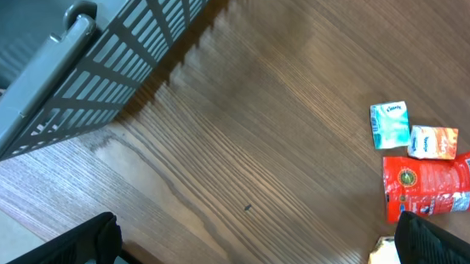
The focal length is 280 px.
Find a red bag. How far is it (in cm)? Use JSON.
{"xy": [429, 185], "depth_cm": 44.6}
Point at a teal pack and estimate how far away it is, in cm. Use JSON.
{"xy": [389, 118], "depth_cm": 43.8}
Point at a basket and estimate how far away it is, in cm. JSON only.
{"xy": [64, 81], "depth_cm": 19.1}
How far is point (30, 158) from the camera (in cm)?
39.9
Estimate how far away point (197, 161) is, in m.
0.430
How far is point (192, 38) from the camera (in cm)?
42.7
